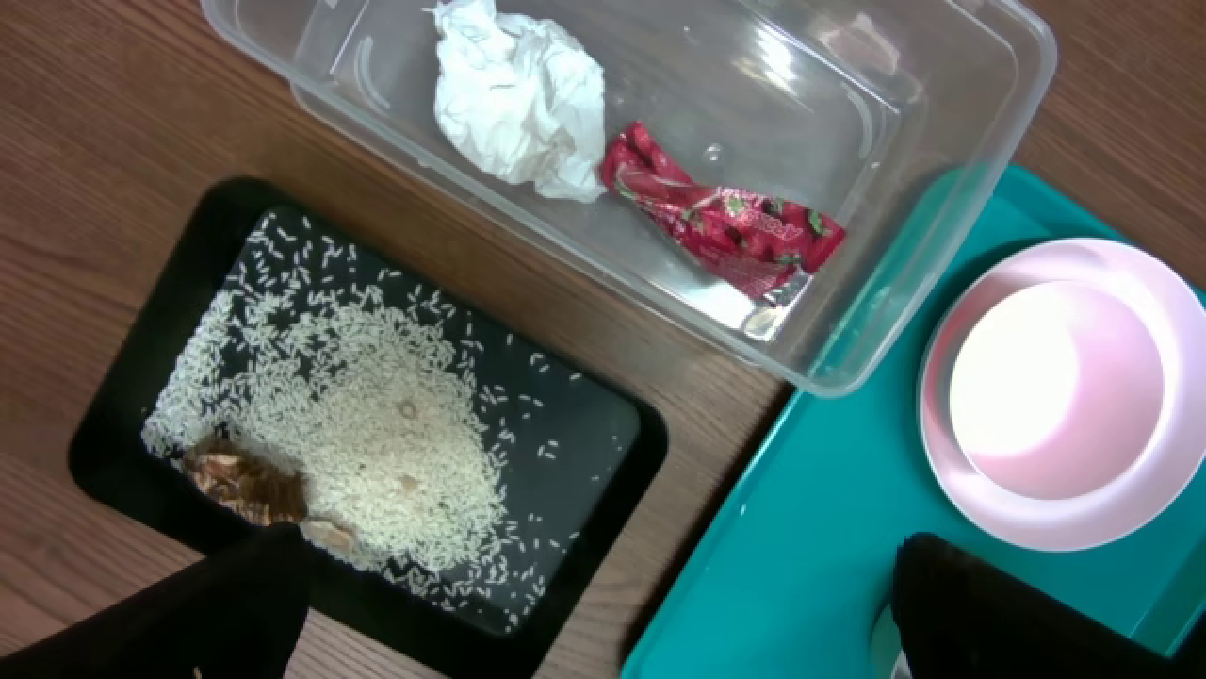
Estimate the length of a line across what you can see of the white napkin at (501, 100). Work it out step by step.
Actual size ≈ 8.4 cm
Opposite edges: (436, 100), (602, 100)
Apparent size = 602 - 436 = 166 px
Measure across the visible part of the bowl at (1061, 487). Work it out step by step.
Actual size ≈ 18.4 cm
Opposite edges: (1061, 240), (1061, 549)
Apparent size = 549 - 240 = 309 px
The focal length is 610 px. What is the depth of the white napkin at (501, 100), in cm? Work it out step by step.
Depth = focal length * actual size / apparent size = 610 * 8.4 / 166 = 30.9 cm
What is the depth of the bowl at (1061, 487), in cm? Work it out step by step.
Depth = focal length * actual size / apparent size = 610 * 18.4 / 309 = 36.3 cm
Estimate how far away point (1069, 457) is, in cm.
37.1
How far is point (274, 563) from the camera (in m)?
0.09
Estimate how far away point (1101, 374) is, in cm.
37.0
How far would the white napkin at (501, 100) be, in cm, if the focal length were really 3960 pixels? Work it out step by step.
Depth = focal length * actual size / apparent size = 3960 * 8.4 / 166 = 200.4 cm
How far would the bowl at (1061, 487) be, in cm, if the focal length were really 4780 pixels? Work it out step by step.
Depth = focal length * actual size / apparent size = 4780 * 18.4 / 309 = 284.6 cm
